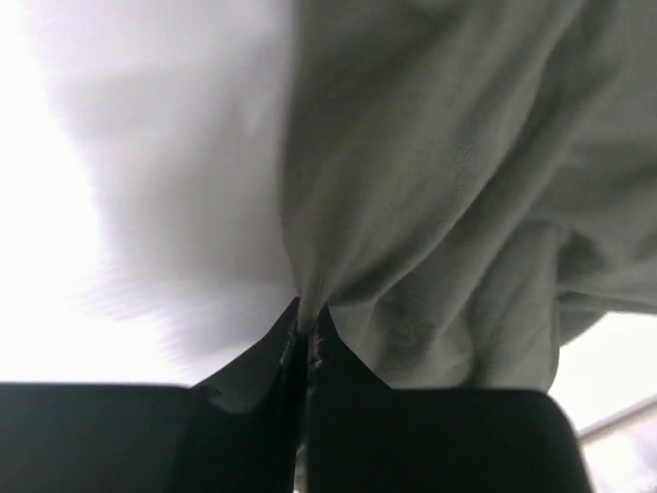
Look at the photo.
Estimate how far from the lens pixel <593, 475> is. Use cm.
46.1
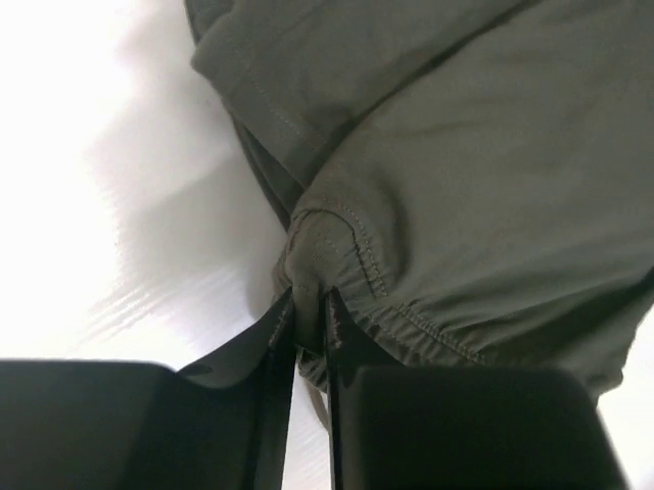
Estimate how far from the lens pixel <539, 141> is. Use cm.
20.0
